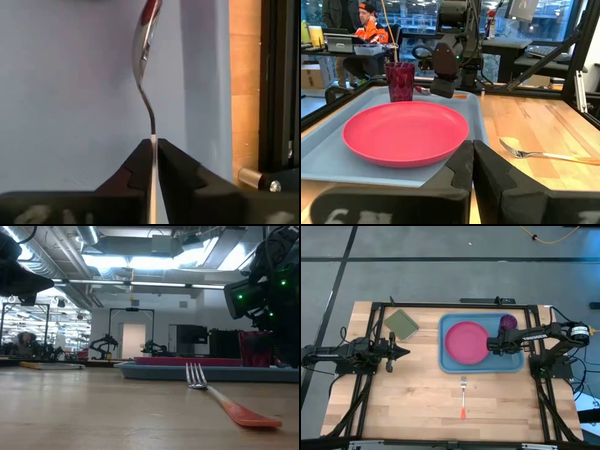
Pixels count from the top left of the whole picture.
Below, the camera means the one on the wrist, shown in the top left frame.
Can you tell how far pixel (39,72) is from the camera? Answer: 10.6 centimetres
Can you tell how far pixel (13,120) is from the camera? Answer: 10.2 centimetres
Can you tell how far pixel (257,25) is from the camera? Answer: 16.7 centimetres
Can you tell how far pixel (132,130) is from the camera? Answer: 12.9 centimetres
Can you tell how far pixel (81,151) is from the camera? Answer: 11.7 centimetres
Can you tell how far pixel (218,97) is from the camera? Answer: 14.7 centimetres
